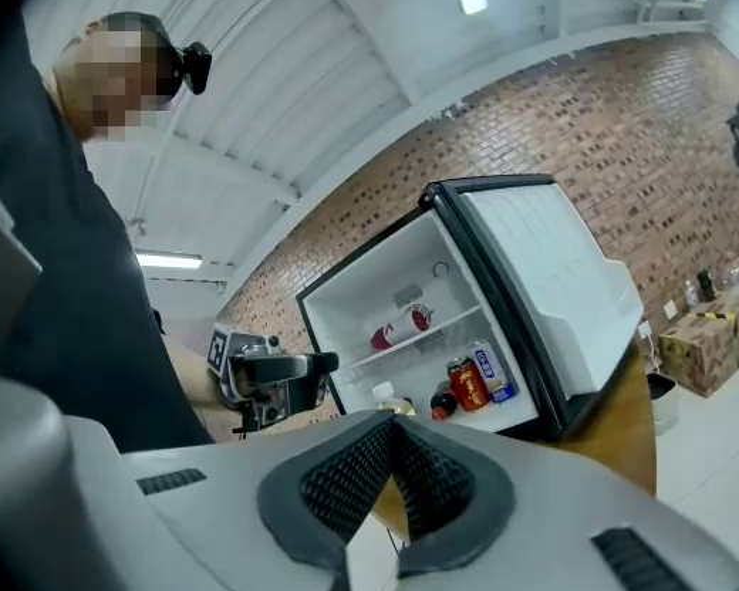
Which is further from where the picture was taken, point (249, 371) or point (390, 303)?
point (390, 303)

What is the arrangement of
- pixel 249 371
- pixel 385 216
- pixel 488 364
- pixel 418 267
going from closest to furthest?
pixel 249 371, pixel 488 364, pixel 418 267, pixel 385 216

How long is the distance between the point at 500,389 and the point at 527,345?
15.0cm

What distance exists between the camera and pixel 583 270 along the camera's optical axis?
33.2 cm

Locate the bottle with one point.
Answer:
[387, 404]

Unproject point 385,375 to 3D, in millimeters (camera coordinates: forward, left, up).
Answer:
(656, -49, -257)

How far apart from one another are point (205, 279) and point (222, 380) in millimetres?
3425

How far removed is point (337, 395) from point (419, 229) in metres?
0.442

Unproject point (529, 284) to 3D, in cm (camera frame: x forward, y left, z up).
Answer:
(29.6, -26.2, 2.0)

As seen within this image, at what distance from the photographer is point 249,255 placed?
2.829 meters

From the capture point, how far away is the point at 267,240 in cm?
255.4

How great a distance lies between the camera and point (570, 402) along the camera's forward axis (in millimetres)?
239

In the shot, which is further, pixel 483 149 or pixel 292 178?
pixel 292 178

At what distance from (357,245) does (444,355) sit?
1444 mm

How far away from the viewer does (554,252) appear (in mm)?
338

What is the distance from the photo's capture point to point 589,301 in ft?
0.986

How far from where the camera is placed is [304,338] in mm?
2143

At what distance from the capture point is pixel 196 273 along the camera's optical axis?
2726mm
